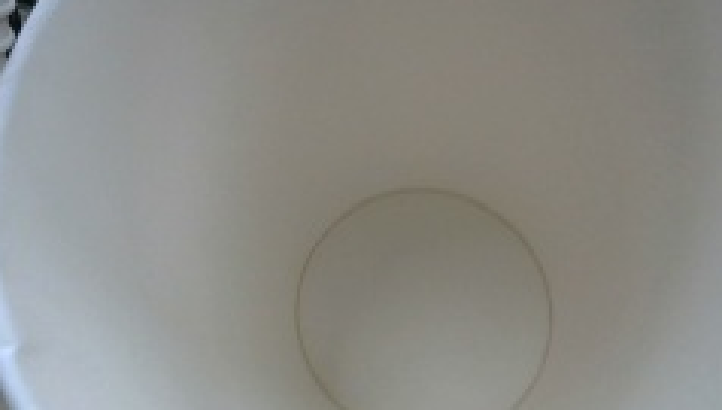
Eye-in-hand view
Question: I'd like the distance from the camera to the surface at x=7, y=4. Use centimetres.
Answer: 24 cm

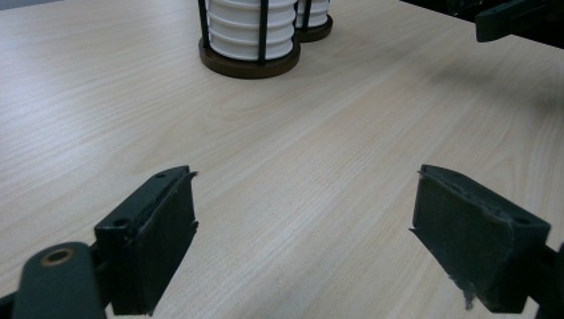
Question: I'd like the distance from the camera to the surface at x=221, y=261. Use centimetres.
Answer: 15 cm

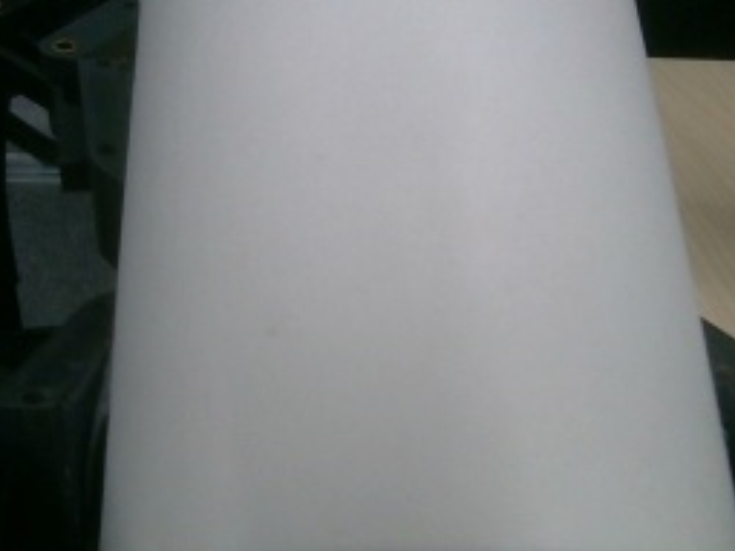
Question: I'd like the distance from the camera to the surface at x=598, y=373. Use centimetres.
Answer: 6 cm

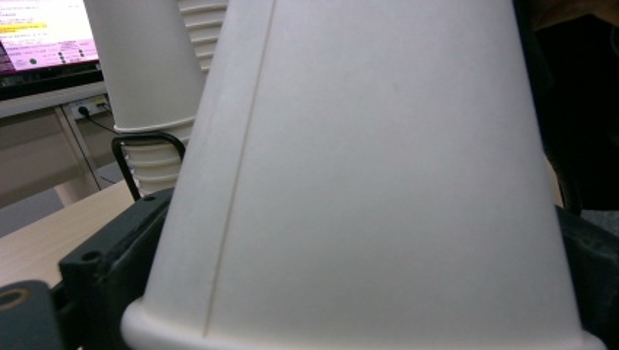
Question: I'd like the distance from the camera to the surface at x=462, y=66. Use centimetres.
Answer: 6 cm

